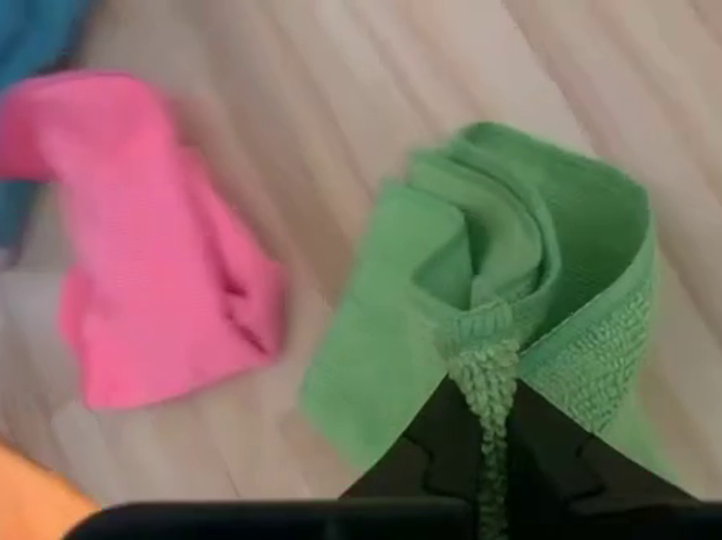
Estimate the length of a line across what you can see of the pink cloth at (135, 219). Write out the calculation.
Physical size: about 16.9 cm
Opposite edges: (74, 72), (205, 383)
Size in the image = sqrt((205 - 74)^2 + (383 - 72)^2) = 337 px
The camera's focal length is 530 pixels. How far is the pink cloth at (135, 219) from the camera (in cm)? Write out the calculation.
Depth = focal length * physical size / size in the image = 530 * 16.9 / 337 = 26.6 cm
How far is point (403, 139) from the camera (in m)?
0.242
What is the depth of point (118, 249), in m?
0.272
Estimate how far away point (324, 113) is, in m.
0.258
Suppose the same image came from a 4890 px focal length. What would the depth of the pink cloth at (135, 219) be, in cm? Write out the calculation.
Depth = focal length * physical size / size in the image = 4890 * 16.9 / 337 = 245.2 cm
